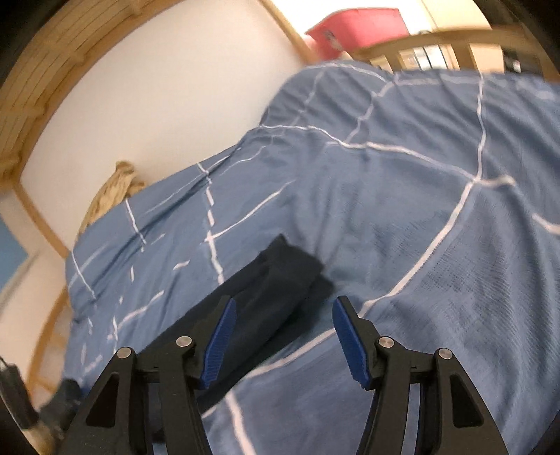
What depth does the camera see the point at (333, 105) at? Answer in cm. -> It's 50.0 cm away.
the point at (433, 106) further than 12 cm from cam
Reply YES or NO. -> YES
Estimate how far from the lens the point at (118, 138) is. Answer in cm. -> Roughly 76.2 cm.
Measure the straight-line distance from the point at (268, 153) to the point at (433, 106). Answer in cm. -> Around 41.3 cm.
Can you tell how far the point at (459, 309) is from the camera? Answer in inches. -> About 3.9 in.
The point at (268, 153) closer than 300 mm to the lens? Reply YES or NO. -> NO
